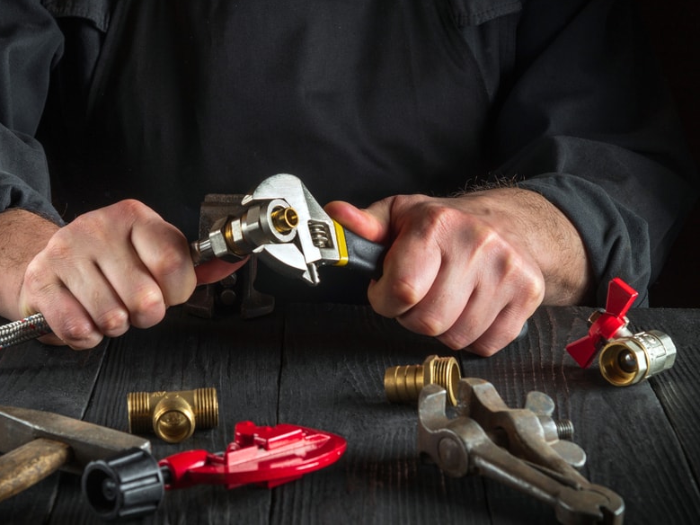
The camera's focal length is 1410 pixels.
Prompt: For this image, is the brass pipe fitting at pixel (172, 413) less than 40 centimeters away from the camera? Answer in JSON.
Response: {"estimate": false}

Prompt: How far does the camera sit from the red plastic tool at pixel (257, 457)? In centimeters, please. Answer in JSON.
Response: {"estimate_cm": 75}

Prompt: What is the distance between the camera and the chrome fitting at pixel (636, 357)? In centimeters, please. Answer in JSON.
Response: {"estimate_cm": 86}

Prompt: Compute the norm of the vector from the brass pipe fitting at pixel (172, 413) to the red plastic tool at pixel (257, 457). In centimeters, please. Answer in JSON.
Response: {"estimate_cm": 7}

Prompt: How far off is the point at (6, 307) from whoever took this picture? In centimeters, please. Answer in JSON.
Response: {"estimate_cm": 98}

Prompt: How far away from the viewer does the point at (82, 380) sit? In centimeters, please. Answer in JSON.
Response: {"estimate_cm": 88}

